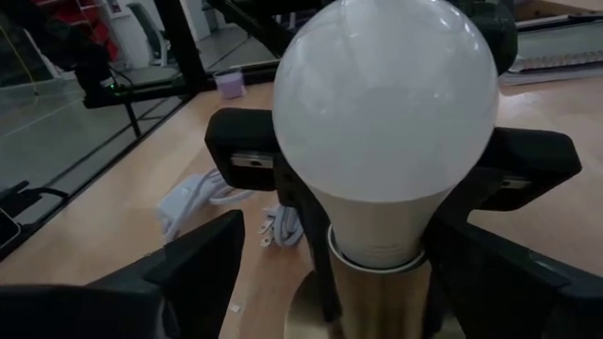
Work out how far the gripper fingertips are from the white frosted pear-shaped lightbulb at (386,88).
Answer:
57 mm
